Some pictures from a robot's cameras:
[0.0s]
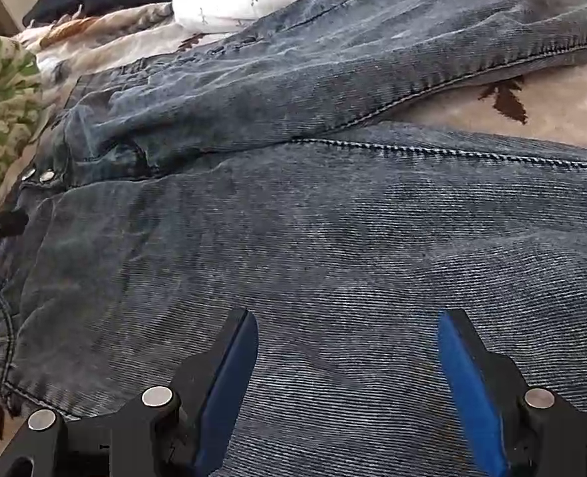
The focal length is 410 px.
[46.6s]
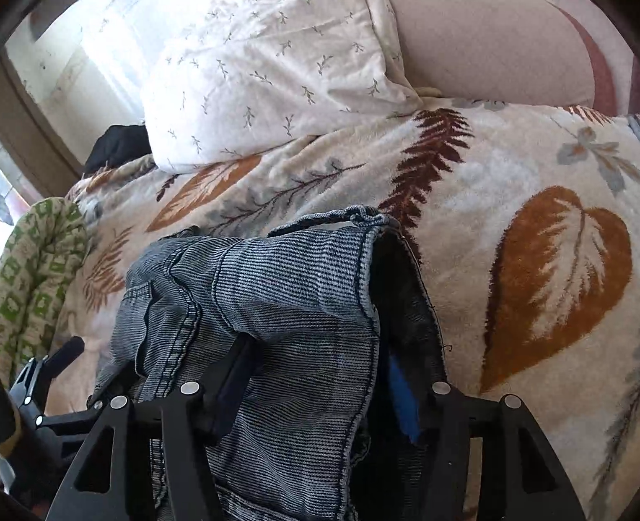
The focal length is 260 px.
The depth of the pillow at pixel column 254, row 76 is 21.5 centimeters.
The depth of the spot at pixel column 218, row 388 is 7.1 centimeters.
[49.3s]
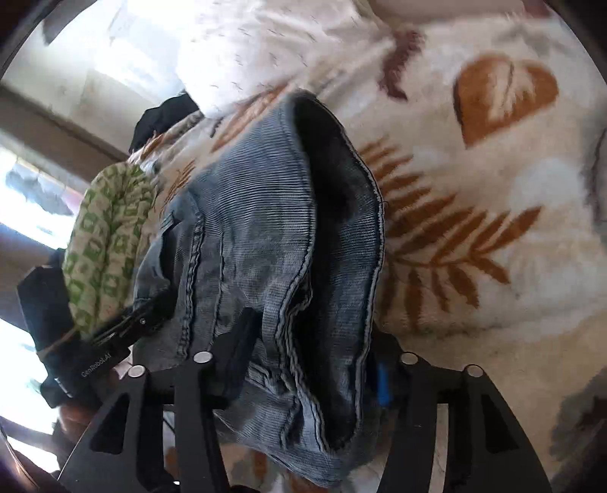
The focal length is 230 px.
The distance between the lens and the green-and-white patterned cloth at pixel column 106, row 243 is 35.2 centimeters.
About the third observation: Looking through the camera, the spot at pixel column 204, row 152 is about 37.0 centimeters away.
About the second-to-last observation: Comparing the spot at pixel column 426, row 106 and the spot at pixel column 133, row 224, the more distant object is the spot at pixel column 133, row 224.
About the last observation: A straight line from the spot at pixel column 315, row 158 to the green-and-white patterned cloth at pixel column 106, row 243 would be 47.6 centimeters long.
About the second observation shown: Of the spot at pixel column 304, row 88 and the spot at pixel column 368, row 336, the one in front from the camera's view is the spot at pixel column 368, row 336.
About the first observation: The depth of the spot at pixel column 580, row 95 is 19.5 centimeters.
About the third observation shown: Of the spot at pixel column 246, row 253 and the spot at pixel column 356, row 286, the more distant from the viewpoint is the spot at pixel column 246, row 253.
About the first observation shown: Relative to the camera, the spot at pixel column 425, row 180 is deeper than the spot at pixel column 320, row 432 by 5.5 centimeters.
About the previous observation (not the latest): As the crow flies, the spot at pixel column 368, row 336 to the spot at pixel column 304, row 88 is 24.2 centimeters.
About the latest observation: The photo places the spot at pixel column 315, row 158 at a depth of 10.1 centimeters.
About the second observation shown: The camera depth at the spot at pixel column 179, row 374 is 10.3 centimeters.
